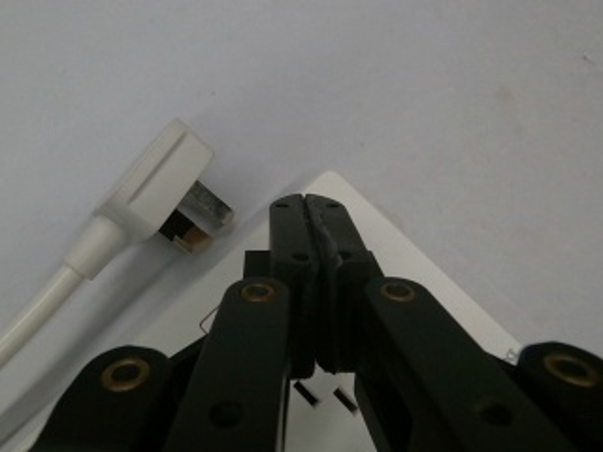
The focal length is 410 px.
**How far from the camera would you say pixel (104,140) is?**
About 14.8 centimeters

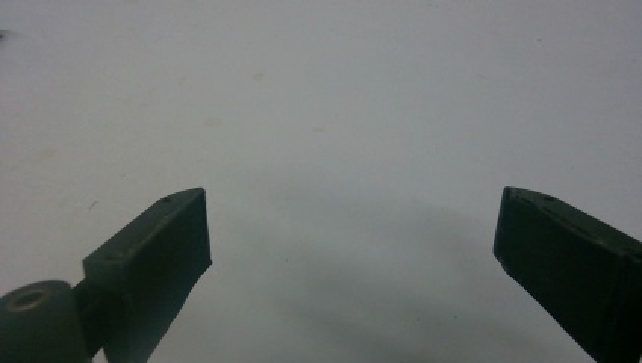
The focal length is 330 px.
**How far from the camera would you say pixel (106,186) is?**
About 16.0 centimeters

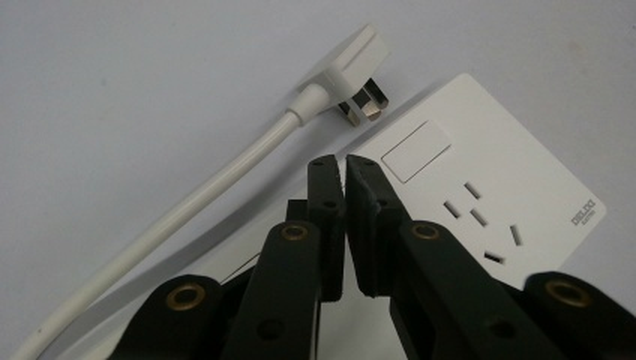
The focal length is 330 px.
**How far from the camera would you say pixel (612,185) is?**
About 16.5 centimeters

